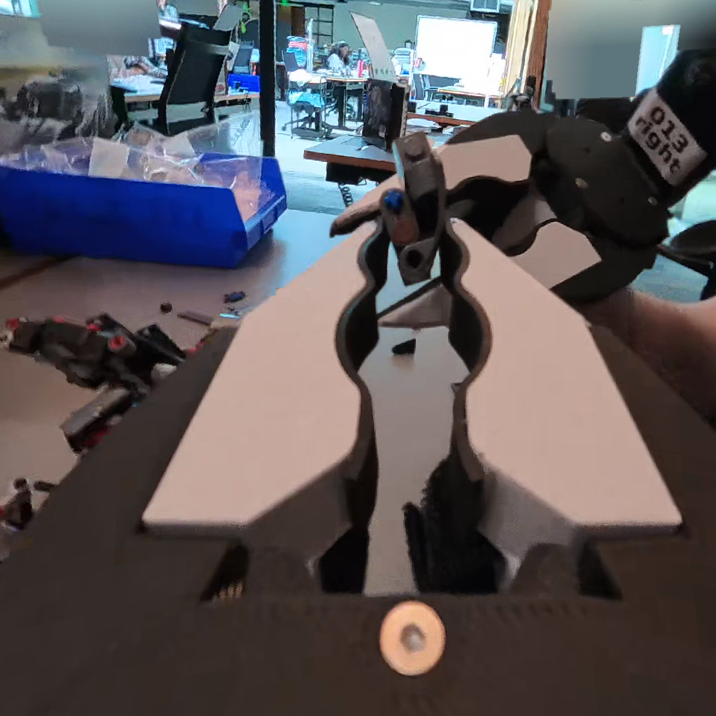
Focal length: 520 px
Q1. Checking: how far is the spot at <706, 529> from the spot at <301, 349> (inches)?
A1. 2.5 in

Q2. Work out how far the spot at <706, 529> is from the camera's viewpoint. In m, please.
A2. 0.062 m

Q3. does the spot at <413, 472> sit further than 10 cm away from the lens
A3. yes

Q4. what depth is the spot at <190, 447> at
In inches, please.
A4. 3.1 in

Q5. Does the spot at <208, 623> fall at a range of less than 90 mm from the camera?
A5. yes

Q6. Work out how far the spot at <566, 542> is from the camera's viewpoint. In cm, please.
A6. 6.4 cm

